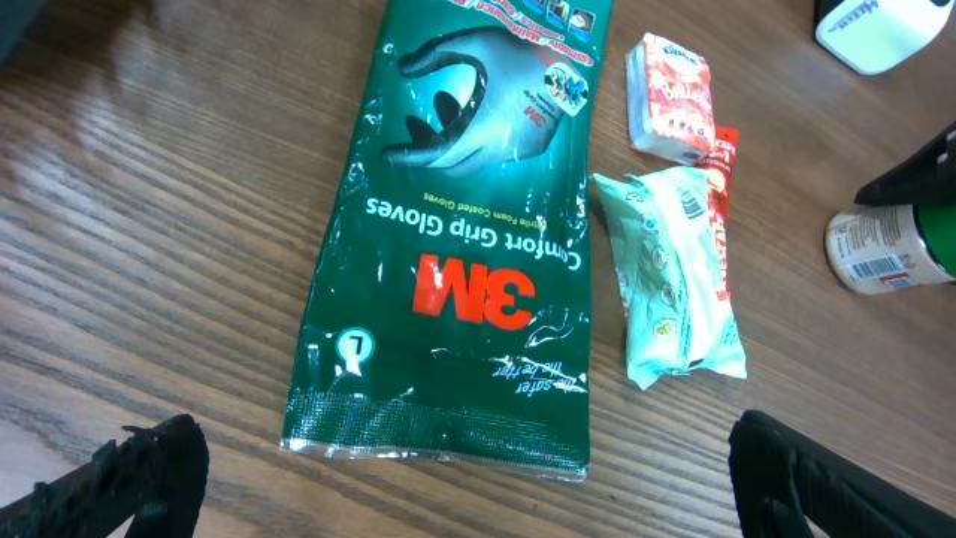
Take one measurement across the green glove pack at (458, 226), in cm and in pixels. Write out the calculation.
Real size ≈ 13.1 cm
Edges: (334, 215), (590, 239)
Apparent size = √((590 − 334)² + (239 − 215)²) = 257 px
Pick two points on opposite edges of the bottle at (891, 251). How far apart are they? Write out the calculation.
Real size ≈ 5.8 cm
Edges: (889, 207), (894, 289)
Apparent size = √((894 − 889)² + (289 − 207)²) = 82 px
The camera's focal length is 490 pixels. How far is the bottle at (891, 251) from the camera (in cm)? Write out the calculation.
Distance from the camera = focal length × real size / apparent size = 490 × 5.8 / 82 = 34.7 cm
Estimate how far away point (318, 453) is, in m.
0.203
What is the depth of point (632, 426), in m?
0.263
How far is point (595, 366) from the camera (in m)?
0.264
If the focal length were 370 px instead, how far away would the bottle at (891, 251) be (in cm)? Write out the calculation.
Distance from the camera = focal length × real size / apparent size = 370 × 5.8 / 82 = 26.2 cm
